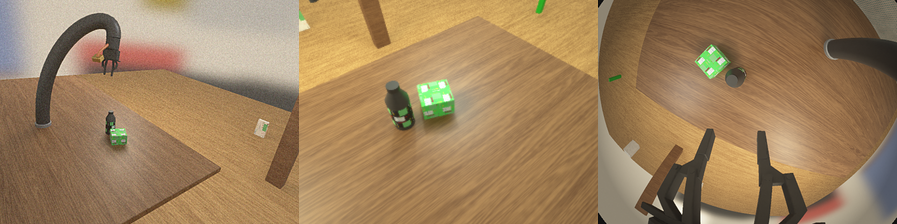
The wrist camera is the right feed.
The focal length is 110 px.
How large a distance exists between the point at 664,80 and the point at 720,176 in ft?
7.122

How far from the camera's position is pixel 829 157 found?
0.584m

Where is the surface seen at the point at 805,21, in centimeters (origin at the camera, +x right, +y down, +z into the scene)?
(22.0, -34.7, 29.6)

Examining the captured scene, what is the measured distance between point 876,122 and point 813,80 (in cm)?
76.0

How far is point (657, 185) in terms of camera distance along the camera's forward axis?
0.967 metres

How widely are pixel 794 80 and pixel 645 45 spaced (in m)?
0.738

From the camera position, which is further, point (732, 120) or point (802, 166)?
point (802, 166)

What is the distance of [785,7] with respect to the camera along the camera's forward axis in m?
0.280

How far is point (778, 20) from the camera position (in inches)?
12.14

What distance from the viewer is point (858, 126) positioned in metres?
0.476

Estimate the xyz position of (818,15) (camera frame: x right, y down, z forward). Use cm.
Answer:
(28.6, -38.9, 27.3)

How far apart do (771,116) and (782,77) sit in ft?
0.542

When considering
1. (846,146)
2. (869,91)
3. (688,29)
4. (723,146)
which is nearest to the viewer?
(688,29)

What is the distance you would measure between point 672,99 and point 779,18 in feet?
1.893

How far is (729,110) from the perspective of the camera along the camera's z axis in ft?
1.547

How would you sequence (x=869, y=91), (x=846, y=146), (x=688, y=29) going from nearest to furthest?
(x=688, y=29)
(x=869, y=91)
(x=846, y=146)

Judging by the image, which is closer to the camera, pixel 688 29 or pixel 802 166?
pixel 688 29

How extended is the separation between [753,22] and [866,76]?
642mm

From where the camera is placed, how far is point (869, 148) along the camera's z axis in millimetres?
569

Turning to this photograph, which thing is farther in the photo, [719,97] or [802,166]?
[802,166]

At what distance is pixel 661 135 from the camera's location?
1.667 metres

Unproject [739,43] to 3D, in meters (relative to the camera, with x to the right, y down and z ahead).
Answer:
(-0.028, -0.245, 0.357)

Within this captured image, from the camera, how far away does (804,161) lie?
0.591m
